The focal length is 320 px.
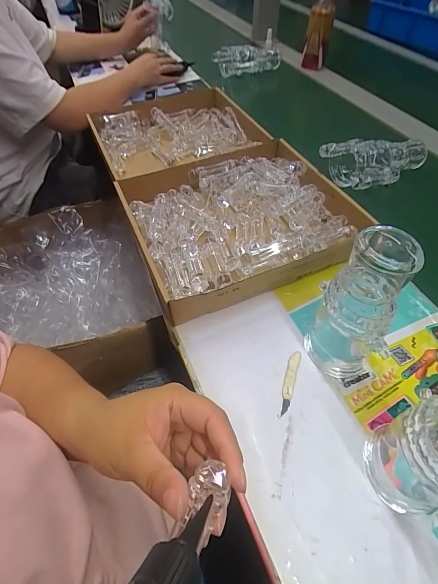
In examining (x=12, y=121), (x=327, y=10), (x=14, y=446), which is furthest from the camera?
(x=327, y=10)

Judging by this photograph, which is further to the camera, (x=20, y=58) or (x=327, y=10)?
(x=327, y=10)

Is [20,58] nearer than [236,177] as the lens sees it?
No

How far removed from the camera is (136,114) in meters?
0.704

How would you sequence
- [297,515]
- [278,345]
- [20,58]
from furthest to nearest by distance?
1. [20,58]
2. [278,345]
3. [297,515]

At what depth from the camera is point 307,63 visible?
38.84 inches

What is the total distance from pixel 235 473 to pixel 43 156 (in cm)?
92.4

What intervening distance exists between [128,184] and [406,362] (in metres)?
0.494

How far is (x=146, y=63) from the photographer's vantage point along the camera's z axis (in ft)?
2.833

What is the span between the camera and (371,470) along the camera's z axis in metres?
0.323

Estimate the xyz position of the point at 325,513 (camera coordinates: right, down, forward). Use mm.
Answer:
(99, 206, 300)

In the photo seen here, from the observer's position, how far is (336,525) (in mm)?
295

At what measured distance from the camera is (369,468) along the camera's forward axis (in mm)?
324

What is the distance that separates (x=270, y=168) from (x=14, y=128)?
23.08 inches

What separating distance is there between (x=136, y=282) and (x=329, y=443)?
1.617 ft

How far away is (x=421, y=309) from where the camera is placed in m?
0.431

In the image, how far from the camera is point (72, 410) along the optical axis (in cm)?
25.5

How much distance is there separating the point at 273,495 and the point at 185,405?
17.2 cm

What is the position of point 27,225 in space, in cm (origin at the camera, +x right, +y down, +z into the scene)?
(-42.9, -14.9, 72.5)

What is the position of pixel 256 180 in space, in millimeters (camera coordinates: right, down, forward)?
(65, -192, 558)

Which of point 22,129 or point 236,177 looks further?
point 22,129

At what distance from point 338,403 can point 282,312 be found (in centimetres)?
13.1

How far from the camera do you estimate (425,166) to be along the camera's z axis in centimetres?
63.2
